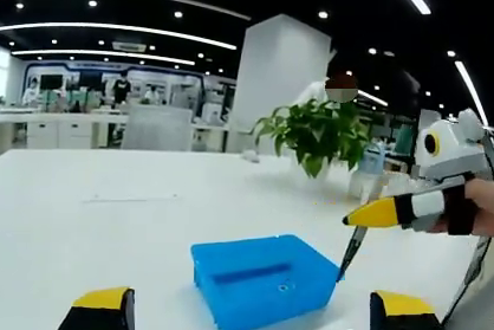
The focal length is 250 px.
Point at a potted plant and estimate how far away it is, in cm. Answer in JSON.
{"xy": [324, 133], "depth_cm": 73.3}
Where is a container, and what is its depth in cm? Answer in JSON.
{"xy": [255, 283], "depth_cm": 32.1}
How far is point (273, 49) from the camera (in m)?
2.926
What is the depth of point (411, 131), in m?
1.757
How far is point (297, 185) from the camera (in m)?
0.873
